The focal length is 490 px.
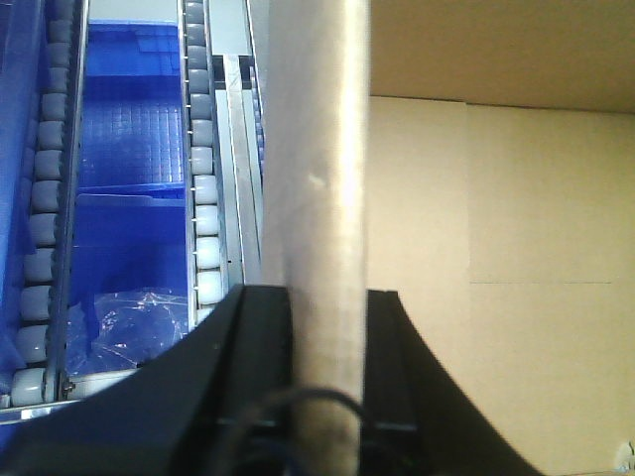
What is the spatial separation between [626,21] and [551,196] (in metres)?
0.136

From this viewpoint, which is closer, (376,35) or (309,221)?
(309,221)

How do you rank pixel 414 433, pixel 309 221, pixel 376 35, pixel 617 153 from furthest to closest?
pixel 617 153, pixel 376 35, pixel 309 221, pixel 414 433

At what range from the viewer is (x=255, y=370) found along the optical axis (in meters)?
0.086

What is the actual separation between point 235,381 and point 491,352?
0.288 m

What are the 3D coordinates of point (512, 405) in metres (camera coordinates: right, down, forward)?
(0.135, 0.124, 0.325)

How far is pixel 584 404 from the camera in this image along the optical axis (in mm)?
336

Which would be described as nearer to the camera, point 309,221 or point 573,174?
point 309,221

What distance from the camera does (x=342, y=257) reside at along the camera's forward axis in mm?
91

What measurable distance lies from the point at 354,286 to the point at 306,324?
0.012 metres

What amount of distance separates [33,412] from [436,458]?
0.428 metres

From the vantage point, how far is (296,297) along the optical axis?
10.1 centimetres

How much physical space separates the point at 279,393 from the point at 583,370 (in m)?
0.334

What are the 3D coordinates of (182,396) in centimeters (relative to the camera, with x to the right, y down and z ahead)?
(-1.8, 2.6, 7.1)

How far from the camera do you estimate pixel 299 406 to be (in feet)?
0.273

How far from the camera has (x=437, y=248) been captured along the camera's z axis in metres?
0.336

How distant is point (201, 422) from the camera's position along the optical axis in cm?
6.9

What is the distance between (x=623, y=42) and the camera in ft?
0.933

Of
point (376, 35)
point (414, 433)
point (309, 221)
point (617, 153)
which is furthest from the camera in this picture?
point (617, 153)

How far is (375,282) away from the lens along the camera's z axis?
0.316 meters

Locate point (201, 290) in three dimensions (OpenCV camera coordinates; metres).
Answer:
(-0.100, 0.071, 0.468)

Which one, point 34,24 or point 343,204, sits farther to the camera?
point 34,24
